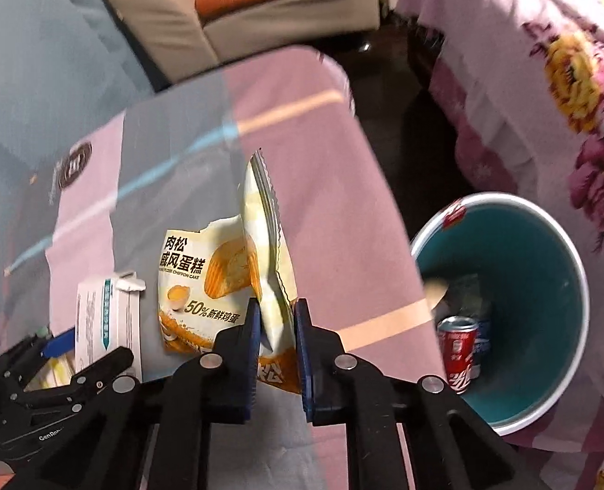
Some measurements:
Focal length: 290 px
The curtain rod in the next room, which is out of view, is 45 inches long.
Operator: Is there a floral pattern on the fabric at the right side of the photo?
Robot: Yes, the fabric on the right has a floral pattern.
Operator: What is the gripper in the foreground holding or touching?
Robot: A yellow and white cake wrapper
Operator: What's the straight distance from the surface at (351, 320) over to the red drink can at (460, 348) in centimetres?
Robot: Approx. 21.2 cm.
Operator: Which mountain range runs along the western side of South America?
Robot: The Andes run along the western side of South America.
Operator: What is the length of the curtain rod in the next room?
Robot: The curtain rod is 45 inches long.
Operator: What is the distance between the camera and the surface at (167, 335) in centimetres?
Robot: Approx. 15.6 cm.
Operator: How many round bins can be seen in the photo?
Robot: There is one round bin.
